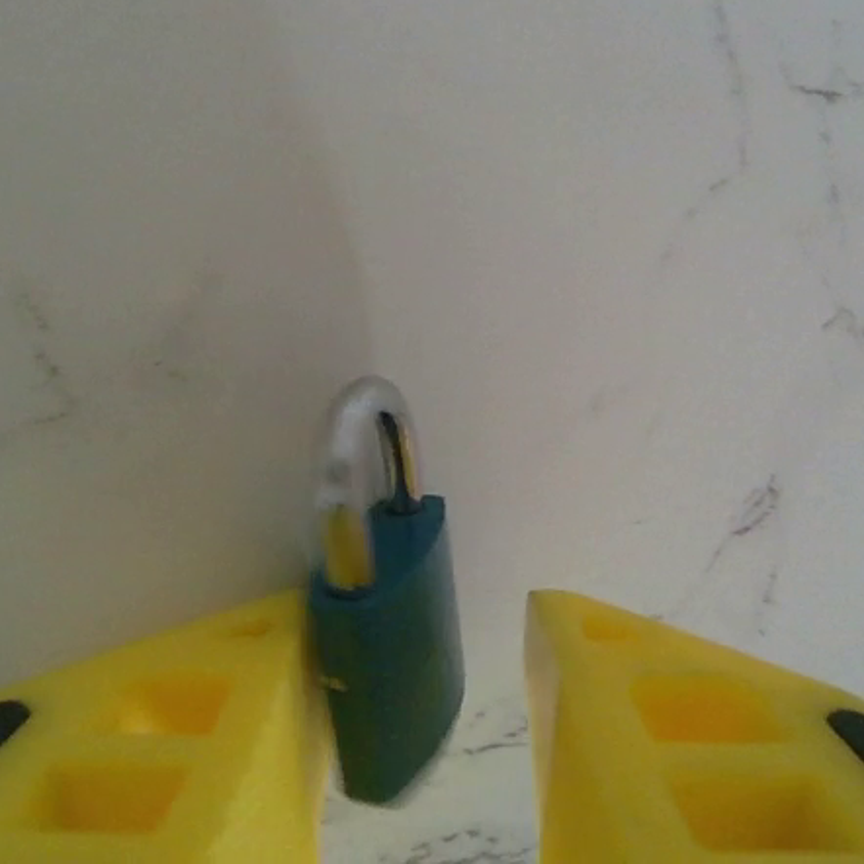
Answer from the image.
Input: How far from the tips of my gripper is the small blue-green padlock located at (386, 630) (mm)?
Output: 14 mm
